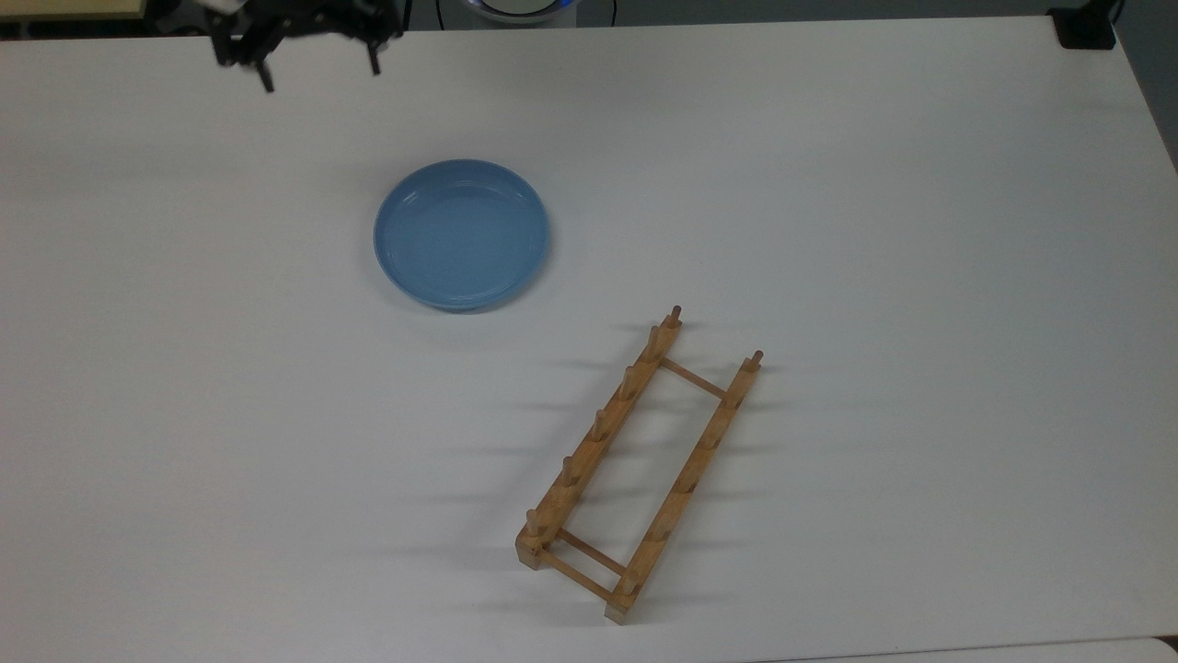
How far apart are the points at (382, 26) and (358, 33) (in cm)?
2.6
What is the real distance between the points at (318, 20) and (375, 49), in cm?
6.9
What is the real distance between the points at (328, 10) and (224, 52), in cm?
9.3
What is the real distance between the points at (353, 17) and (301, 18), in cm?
4.5
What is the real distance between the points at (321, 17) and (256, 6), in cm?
4.8
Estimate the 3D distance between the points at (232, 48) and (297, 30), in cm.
5.4
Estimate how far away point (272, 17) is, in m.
0.647
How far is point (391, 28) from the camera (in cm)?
69.1
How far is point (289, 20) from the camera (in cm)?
64.5
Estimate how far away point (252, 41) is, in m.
0.687
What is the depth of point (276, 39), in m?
0.661
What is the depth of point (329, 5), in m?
0.651
